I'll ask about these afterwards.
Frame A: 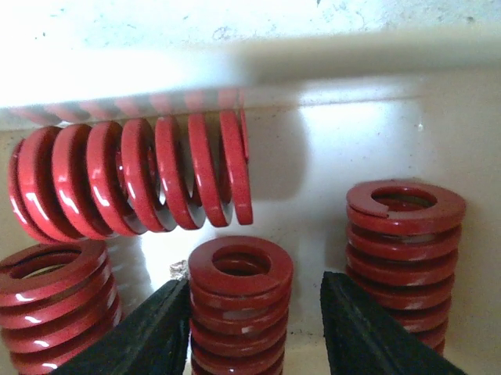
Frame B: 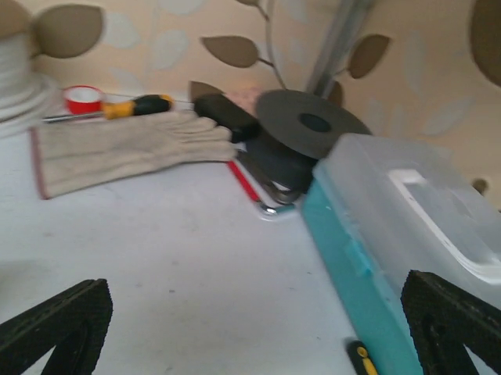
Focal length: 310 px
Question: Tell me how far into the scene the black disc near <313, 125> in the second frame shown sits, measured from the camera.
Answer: Maybe 0.476 m.

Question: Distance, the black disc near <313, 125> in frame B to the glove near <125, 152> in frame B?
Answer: Somewhere around 0.279 m.

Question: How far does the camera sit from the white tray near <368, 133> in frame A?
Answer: 0.094 m, roughly.

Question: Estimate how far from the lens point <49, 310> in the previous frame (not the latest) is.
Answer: 0.070 m, roughly.

